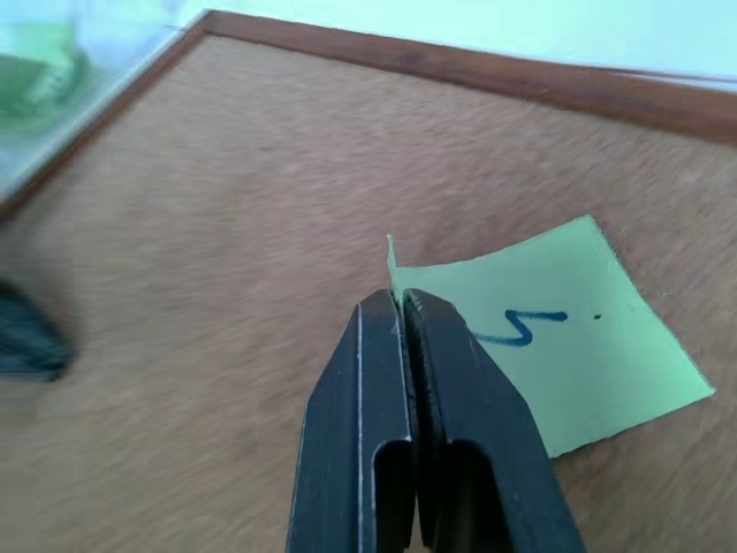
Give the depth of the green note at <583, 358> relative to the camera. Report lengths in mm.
about 109 mm
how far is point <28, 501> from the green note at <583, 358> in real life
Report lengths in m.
about 0.170 m
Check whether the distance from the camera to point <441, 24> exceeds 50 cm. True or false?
false
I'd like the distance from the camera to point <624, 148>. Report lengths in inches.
about 5.3 in
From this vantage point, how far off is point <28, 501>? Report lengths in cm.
about 14.0 cm
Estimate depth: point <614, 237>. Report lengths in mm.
about 122 mm
